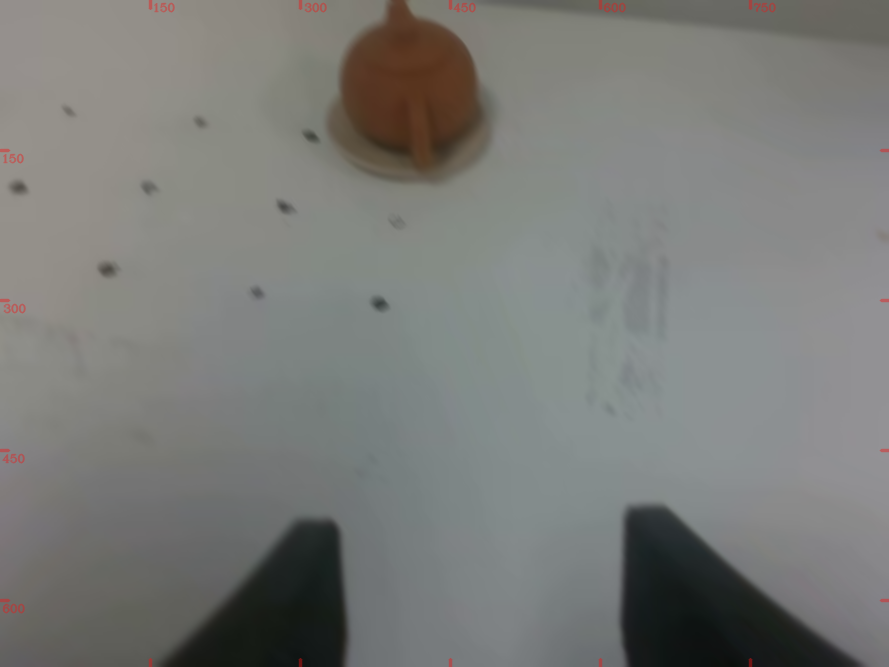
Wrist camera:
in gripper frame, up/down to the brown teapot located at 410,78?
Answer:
Up 2.0cm.
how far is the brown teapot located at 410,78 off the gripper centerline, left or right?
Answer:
Left 1.1cm.
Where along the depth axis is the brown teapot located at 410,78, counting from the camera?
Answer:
50.6cm.
